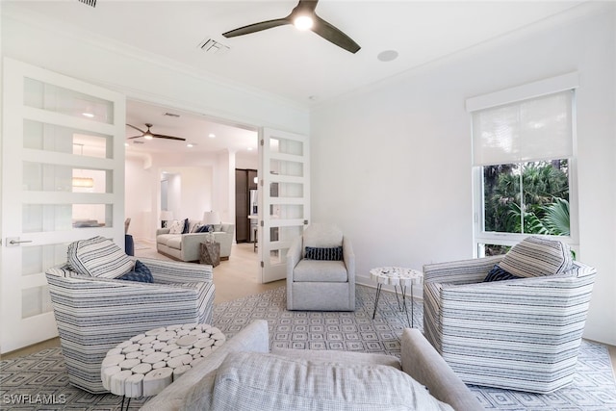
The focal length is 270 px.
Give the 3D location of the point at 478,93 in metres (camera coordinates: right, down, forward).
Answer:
(1.87, -1.22, 2.96)

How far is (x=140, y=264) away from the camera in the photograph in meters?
2.25

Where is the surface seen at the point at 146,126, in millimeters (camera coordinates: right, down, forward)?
(-3211, -1572, 5398)

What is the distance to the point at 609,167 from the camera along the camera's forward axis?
2258 mm

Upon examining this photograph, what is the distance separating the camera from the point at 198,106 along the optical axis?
3467 millimetres

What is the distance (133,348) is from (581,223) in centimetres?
341

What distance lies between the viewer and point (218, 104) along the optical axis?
3.66m

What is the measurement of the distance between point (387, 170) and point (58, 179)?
3.62 m

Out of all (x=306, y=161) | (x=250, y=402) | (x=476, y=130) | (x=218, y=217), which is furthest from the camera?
(x=218, y=217)

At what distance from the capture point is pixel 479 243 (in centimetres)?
303

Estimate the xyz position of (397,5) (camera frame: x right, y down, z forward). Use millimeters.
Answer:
(759, -1688, 2285)

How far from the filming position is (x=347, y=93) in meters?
4.14

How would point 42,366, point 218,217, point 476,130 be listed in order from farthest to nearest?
point 218,217, point 476,130, point 42,366

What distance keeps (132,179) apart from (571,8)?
1018cm

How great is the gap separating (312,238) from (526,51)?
2.99m

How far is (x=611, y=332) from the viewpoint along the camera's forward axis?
7.39ft

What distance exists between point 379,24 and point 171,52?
2.23 metres

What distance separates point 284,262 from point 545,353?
3296 mm

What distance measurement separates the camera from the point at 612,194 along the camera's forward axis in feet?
7.38

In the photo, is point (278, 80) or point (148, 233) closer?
point (278, 80)

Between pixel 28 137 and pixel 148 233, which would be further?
pixel 148 233

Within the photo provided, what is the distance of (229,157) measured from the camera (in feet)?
24.7

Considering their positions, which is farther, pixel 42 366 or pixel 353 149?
pixel 353 149
